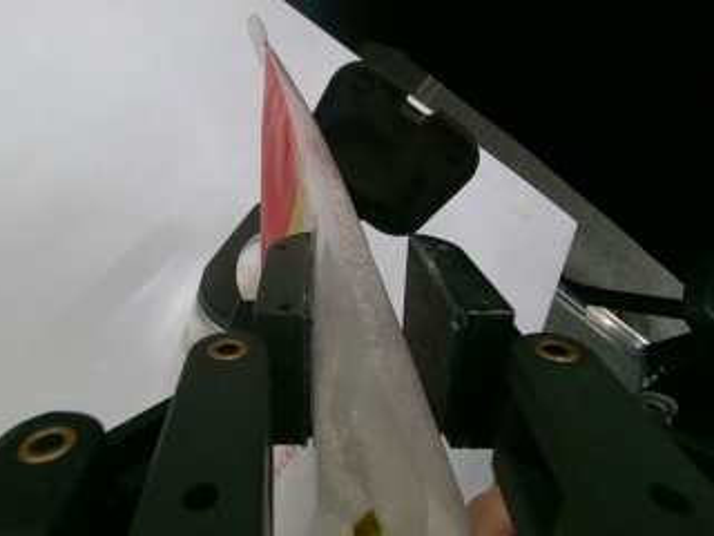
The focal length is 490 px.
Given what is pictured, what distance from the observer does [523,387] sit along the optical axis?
0.07 m

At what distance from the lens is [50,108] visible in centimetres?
30.0

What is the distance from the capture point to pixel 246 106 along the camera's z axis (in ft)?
1.20

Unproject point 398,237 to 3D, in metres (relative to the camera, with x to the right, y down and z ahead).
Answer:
(0.031, -0.023, 0.375)

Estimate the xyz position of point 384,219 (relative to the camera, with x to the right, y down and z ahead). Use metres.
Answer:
(0.014, -0.024, 0.248)

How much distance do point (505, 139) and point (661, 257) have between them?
50.9 centimetres

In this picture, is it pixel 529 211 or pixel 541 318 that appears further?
pixel 529 211

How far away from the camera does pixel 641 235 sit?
1.31 meters

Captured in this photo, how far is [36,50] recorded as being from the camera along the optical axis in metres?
0.31

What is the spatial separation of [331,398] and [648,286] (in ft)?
5.47

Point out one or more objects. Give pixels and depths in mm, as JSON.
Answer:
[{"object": "bag", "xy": [346, 336], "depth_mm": 85}, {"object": "container", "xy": [224, 278], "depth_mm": 216}]

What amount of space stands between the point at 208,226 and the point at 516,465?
0.27 m

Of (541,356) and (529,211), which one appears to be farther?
(529,211)

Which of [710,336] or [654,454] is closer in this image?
[654,454]

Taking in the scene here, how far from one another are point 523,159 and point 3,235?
4.348 ft

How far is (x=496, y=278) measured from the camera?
398 mm

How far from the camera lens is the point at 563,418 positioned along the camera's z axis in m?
0.06

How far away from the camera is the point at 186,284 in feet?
0.95
